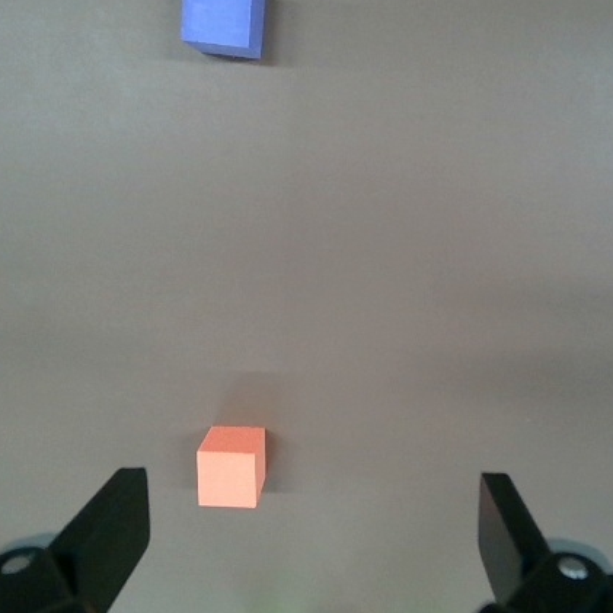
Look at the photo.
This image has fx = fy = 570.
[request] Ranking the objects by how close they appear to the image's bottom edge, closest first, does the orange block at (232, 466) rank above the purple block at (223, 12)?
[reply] yes
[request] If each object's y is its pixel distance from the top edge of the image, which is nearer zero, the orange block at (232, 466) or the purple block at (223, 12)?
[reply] the purple block
